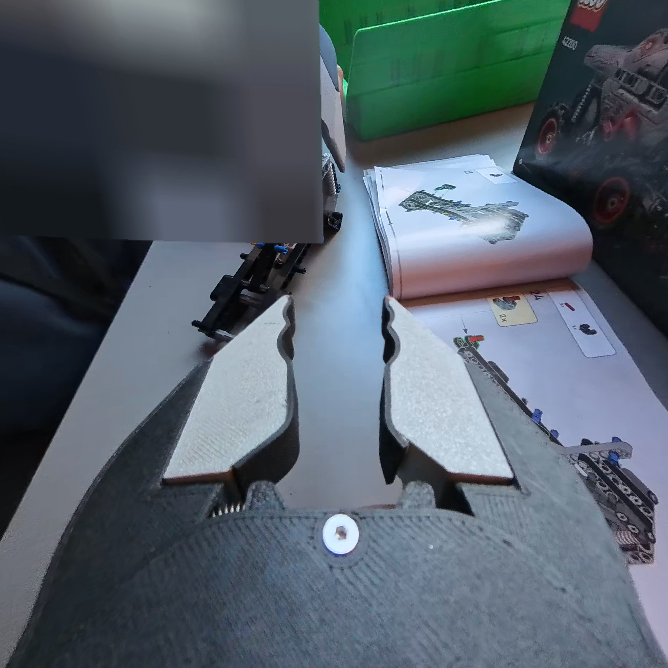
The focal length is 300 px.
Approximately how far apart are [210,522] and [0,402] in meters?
0.29

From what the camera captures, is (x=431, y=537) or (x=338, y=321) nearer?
(x=431, y=537)

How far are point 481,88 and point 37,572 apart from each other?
0.55m

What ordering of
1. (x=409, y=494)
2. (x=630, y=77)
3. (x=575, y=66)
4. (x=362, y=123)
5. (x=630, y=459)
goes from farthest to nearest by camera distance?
(x=362, y=123) → (x=575, y=66) → (x=630, y=77) → (x=630, y=459) → (x=409, y=494)

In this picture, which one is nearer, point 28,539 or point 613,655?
point 613,655

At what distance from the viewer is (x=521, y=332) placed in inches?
7.40

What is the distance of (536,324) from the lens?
19.0cm

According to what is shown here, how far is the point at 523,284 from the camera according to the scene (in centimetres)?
20.7

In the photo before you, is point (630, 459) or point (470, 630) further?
point (630, 459)

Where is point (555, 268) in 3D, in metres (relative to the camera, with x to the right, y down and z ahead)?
(0.145, -0.043, 0.193)

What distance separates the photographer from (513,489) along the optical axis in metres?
0.06

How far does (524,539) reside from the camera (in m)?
0.05

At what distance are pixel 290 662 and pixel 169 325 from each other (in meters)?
0.23

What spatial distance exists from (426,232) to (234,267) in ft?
0.53

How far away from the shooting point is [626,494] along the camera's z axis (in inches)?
5.40

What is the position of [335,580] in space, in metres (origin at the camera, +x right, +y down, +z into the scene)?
(0.000, 0.037, 0.045)

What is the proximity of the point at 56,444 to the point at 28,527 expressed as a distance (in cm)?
4.4

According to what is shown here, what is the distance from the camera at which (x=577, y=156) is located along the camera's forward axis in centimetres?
21.3

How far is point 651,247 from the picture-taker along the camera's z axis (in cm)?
17.4

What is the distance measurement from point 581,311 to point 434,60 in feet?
0.98

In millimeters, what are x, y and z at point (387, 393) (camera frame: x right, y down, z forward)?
(15, 16, 83)

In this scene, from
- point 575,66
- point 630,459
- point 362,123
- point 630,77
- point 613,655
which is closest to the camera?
point 613,655

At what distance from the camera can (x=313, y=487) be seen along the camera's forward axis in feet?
0.52
